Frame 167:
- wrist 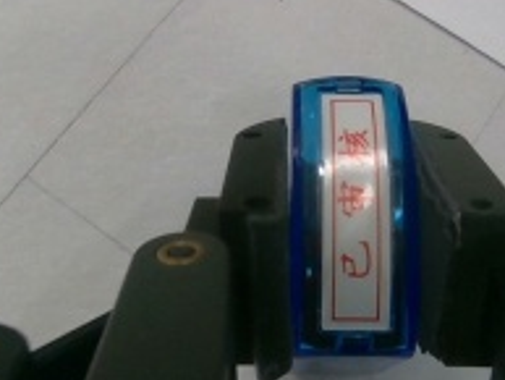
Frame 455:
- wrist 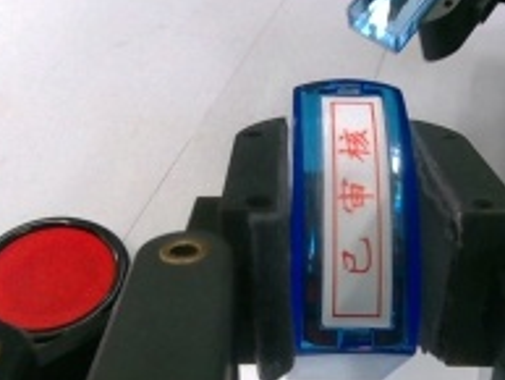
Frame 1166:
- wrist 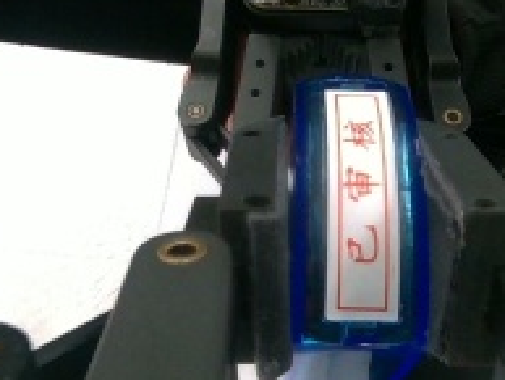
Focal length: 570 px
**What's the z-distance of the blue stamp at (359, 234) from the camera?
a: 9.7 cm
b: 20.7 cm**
a

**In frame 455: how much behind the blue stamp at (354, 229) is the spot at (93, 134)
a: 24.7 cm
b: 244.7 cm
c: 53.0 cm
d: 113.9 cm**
a

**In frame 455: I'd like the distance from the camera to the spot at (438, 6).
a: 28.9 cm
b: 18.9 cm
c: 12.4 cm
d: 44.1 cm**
b

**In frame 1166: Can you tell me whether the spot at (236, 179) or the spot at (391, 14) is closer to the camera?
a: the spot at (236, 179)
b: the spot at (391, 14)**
a

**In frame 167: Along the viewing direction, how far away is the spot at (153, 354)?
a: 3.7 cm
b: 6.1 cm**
b

